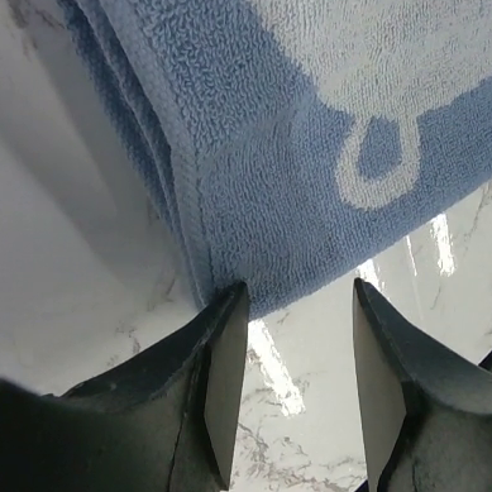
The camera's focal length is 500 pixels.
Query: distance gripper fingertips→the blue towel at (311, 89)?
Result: Close to 6.0 centimeters.
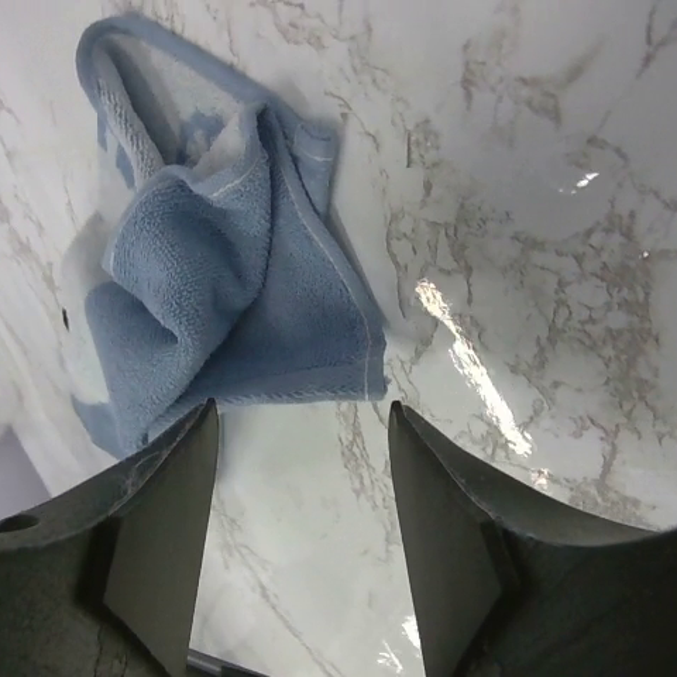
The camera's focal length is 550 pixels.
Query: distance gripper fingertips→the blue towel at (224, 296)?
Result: Close to 5.9 centimeters.
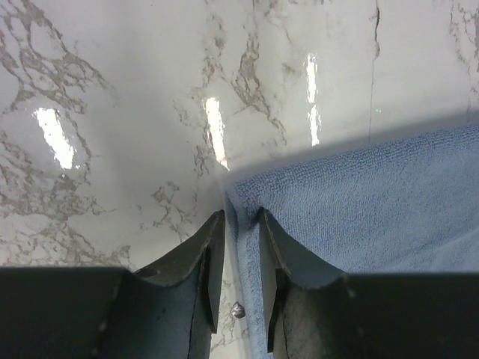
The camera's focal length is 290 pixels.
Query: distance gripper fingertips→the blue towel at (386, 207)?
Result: Close to 10.0 centimeters.
